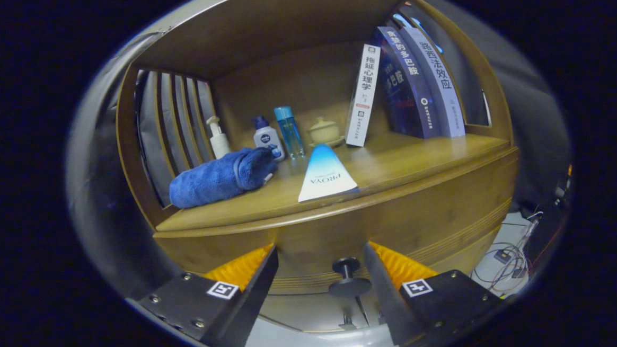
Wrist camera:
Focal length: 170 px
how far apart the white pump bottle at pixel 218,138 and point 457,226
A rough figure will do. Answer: The vector from the white pump bottle at pixel 218,138 to point 457,226 has a length of 0.49 m.
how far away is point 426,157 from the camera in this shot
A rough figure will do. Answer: The range from the camera to point 426,157 is 0.15 m.
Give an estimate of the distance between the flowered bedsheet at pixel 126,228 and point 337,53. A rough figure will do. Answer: I can't tell, because I don't see any flowered bedsheet.
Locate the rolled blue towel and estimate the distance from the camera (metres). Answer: 221,176, 0.21 m
